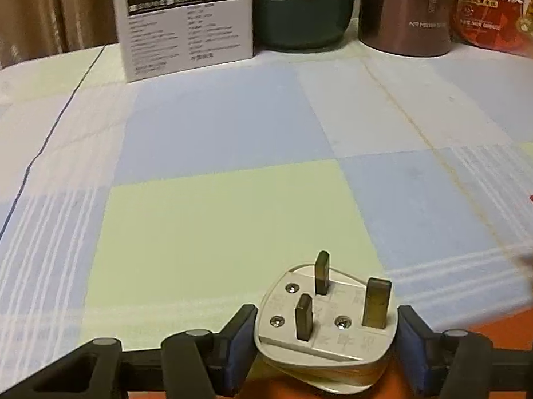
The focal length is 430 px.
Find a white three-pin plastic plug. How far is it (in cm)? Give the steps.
Location: (323, 334)
Opposite edges: (265, 295), (390, 351)
Size in pixels = sqrt((390 - 265)^2 + (351 - 295)^2) = 137 px
True size: about 4.7 cm
Distance = focal length * true size / size in pixels = 430 * 4.7 / 137 = 14.8 cm
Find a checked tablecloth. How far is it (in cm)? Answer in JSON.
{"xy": [203, 168], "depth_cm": 26.3}
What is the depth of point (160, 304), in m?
0.18
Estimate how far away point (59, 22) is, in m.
1.01
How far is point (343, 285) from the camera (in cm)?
15.2
